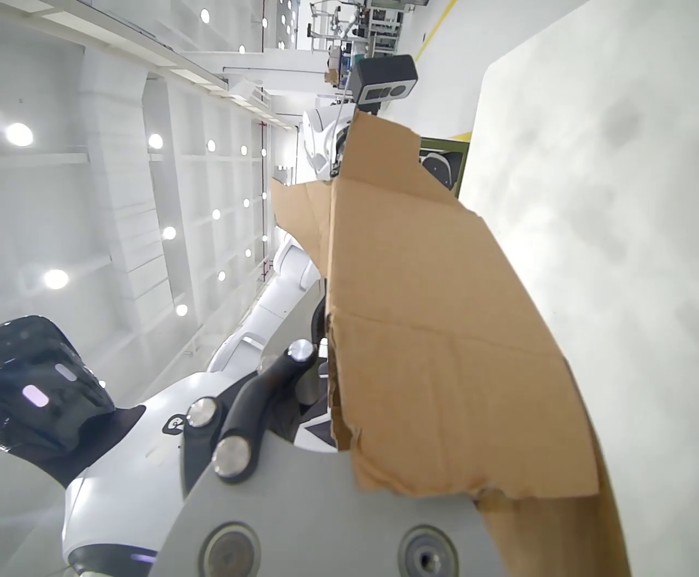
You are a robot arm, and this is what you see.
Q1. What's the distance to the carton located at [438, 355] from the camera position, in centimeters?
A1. 7.2 cm.

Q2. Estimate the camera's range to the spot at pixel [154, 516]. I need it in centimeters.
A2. 26.0 cm.

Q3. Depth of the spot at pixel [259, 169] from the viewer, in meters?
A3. 7.836 m.

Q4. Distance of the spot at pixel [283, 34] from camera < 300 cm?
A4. No.

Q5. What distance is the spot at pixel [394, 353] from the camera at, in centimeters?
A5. 7.0 cm.

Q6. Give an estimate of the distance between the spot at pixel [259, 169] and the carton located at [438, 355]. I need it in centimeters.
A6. 876.8 cm.

